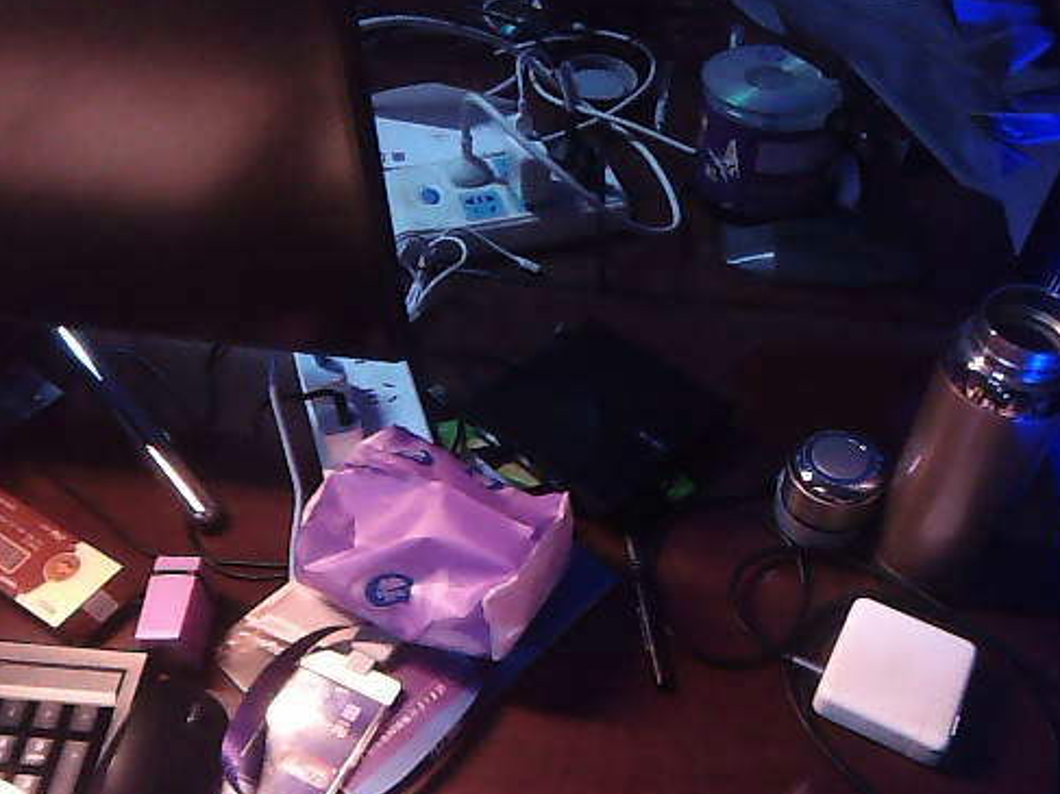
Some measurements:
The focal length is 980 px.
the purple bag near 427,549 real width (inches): 6
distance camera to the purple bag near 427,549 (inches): 22
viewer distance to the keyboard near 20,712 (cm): 53
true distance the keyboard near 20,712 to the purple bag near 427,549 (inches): 9
